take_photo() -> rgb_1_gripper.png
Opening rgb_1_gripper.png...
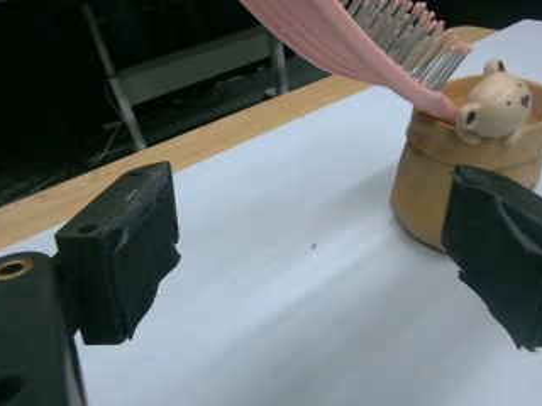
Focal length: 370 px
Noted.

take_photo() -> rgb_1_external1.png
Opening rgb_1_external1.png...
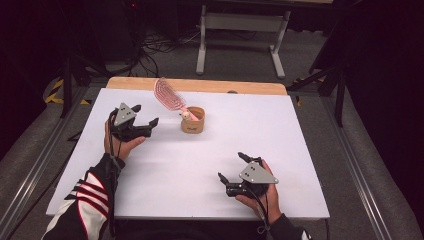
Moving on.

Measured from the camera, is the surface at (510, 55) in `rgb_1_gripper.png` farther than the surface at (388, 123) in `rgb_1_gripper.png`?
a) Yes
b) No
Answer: a
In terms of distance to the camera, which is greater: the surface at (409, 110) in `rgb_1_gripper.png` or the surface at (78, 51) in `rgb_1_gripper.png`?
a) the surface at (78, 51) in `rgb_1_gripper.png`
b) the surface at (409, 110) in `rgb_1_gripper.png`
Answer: a
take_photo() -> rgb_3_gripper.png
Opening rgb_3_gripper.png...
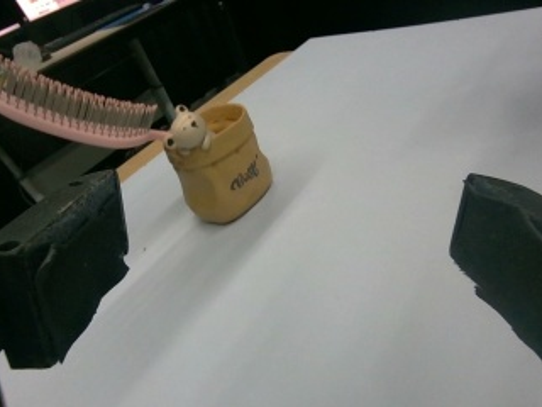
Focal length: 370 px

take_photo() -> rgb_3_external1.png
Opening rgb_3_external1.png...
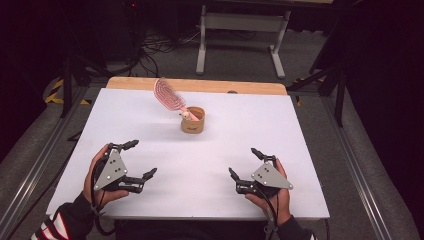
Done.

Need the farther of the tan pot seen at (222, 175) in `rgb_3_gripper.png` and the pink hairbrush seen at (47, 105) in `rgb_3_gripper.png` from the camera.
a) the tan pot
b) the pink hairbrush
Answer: a
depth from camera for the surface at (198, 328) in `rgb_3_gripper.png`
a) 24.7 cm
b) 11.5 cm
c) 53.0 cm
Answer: a
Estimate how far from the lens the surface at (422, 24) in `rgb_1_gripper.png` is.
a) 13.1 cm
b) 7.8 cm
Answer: a
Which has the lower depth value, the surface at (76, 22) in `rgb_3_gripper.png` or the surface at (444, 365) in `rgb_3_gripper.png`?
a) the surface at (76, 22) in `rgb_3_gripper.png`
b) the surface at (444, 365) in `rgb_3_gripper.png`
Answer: b
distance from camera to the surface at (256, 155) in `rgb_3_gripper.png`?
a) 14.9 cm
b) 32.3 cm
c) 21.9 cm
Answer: b
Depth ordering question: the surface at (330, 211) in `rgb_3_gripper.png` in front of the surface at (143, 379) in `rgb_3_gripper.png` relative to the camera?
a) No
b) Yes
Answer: a
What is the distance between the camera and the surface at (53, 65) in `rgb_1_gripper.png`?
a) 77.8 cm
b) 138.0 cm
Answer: b
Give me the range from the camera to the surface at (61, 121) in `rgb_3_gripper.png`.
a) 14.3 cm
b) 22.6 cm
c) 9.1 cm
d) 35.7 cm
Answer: b
